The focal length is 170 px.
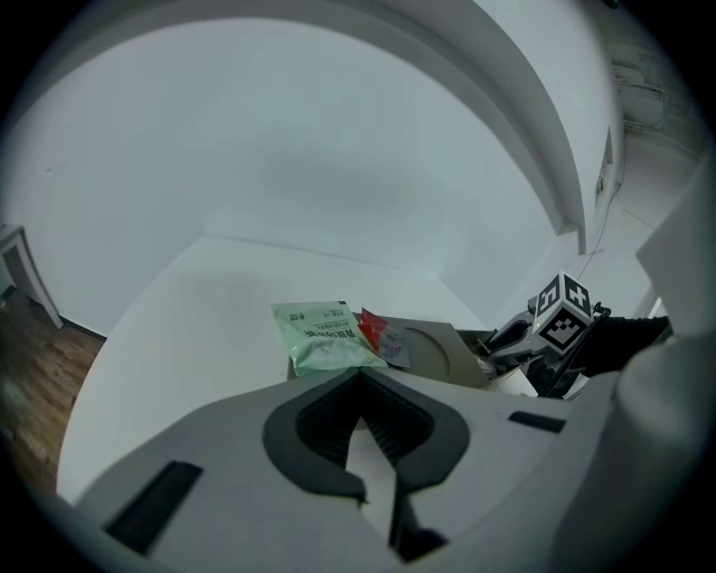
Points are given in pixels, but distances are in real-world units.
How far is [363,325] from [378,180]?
37.5 centimetres

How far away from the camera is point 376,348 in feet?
0.55

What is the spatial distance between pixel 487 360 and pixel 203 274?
0.57 meters

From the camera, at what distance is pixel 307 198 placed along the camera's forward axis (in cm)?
37.2

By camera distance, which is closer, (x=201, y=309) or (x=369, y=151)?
(x=201, y=309)

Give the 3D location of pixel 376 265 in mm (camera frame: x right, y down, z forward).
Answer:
(57, -64, 527)

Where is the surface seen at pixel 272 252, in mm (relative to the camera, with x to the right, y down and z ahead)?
(-212, -83, 386)

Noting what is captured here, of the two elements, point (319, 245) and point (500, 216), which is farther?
point (500, 216)

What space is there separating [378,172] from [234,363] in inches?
18.63

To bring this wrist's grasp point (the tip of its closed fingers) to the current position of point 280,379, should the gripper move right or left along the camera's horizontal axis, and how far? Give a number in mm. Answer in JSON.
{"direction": "left", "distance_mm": 98}

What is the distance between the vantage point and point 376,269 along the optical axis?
19.90 inches

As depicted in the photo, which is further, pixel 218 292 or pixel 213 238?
pixel 213 238

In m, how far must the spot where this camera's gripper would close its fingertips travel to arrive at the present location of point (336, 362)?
0.03

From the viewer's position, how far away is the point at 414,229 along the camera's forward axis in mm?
495

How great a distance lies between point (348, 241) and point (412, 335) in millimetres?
336

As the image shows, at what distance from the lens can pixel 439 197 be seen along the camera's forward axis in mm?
448

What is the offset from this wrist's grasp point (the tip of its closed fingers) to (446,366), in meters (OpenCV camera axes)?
(0.100, 0.045, 0.070)

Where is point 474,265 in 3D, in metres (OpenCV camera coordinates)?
(0.524, -0.091, 0.670)

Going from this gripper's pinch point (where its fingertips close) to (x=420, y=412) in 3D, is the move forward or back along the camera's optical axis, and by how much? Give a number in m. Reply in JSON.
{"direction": "back", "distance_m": 0.055}

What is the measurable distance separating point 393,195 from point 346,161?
0.15m

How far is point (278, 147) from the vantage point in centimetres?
28.7

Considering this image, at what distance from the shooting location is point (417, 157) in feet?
1.21

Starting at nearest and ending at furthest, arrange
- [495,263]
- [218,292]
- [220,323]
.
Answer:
[220,323], [218,292], [495,263]

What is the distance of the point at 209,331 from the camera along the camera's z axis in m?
0.18

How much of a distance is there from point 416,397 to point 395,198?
467 millimetres

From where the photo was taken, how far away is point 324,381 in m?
0.08

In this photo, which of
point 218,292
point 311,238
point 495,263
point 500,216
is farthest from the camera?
point 495,263
